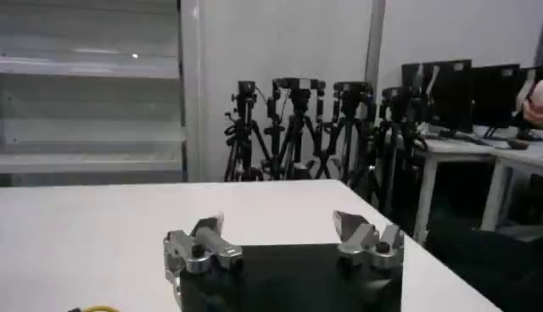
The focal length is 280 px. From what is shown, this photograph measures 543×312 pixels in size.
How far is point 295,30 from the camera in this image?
1689 mm

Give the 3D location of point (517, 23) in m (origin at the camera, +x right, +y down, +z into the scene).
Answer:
(1.663, -0.946, 1.914)

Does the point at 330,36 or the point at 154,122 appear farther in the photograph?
the point at 330,36

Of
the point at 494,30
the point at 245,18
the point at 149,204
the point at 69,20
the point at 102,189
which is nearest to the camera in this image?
the point at 149,204

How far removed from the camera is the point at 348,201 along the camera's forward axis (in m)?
0.65

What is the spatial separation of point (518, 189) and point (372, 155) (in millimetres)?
1603

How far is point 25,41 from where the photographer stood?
1294 millimetres

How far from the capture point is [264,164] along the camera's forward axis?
1.35 meters

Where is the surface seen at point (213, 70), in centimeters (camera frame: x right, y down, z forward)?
(-35.9, -52.7, 163.5)

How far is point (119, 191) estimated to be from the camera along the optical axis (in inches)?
25.93

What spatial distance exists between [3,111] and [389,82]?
7.067 feet

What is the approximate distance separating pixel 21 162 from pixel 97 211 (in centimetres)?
80.9

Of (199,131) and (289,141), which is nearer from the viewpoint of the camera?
(289,141)

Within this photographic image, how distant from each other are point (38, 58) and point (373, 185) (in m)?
1.70

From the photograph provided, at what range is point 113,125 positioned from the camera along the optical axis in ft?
4.67

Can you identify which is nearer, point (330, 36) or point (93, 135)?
point (93, 135)

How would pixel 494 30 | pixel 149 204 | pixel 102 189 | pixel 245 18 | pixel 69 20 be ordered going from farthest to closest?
1. pixel 494 30
2. pixel 245 18
3. pixel 69 20
4. pixel 102 189
5. pixel 149 204

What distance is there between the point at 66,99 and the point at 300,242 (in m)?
1.45

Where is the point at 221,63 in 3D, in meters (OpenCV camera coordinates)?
(-0.311, -0.572, 1.637)

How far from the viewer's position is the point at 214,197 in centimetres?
64.2

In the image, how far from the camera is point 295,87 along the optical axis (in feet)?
4.33

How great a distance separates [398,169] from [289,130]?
59.2 cm

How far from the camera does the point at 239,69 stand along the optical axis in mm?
1671
